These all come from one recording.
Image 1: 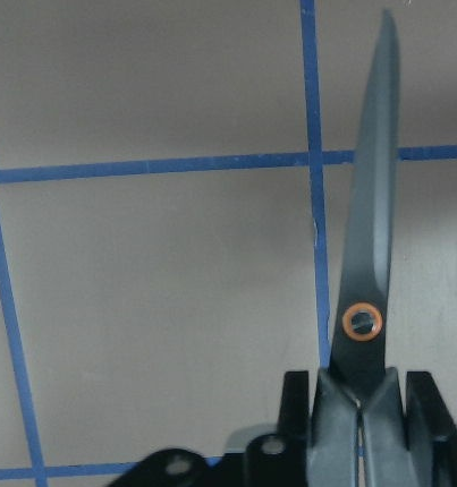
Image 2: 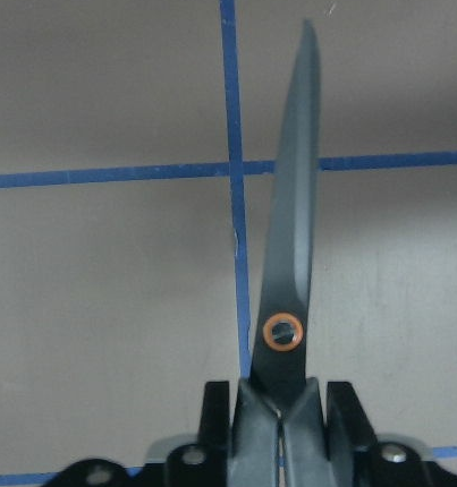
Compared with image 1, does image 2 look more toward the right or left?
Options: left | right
right

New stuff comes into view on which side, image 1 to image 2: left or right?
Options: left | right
right

